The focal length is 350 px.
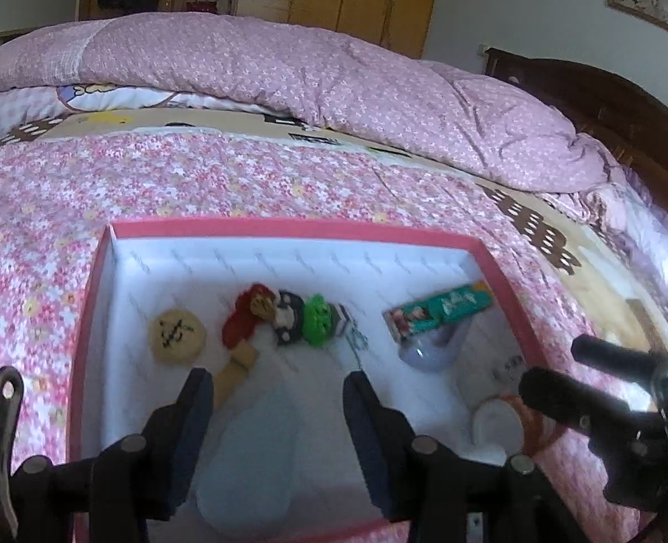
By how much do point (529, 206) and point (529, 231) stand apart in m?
0.173

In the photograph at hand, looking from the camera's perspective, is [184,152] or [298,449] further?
[184,152]

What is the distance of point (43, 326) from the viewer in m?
0.138

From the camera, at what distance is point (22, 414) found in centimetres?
10.6

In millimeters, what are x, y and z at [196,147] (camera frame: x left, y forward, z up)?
(159, 369, 151)

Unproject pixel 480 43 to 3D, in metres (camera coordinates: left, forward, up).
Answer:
(-1.109, 1.878, 1.590)

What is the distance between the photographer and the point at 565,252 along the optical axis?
513 millimetres

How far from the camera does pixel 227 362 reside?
16.7 cm

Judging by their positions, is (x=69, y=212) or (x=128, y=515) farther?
(x=69, y=212)

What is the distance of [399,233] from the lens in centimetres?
24.8

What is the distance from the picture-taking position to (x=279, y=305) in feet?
0.607

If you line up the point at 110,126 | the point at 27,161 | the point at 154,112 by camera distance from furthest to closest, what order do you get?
1. the point at 154,112
2. the point at 110,126
3. the point at 27,161

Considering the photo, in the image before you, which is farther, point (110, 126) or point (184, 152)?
point (110, 126)

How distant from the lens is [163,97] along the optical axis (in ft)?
1.757

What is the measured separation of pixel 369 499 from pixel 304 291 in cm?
13.0

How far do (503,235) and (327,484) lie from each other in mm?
381

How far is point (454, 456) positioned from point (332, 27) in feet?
9.696

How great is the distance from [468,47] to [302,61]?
7.122 ft

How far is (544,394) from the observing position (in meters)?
0.120

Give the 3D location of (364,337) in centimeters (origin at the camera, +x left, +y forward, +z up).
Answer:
(-1.9, 20.8, -4.0)

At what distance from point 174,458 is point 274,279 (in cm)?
15.4

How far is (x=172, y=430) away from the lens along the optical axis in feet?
0.242

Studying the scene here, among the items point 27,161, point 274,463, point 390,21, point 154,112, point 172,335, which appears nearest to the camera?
point 274,463
